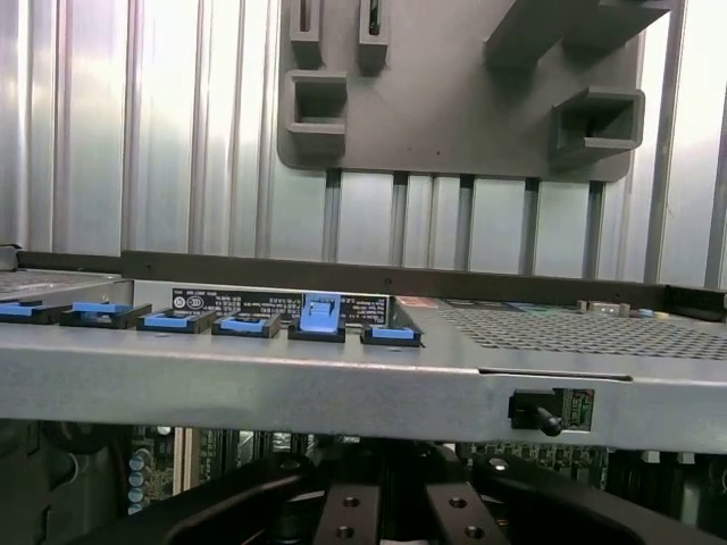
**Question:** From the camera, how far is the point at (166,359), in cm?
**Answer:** Close to 9.8cm.

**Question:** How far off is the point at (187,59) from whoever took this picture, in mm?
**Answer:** Looks like 256mm.

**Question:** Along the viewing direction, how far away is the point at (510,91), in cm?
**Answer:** 25.8cm from the camera.

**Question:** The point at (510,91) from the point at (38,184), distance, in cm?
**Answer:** They're about 27.9cm apart.

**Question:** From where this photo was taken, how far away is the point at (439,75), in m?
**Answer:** Estimated at 0.256m.

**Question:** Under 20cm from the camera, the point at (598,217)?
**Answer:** no

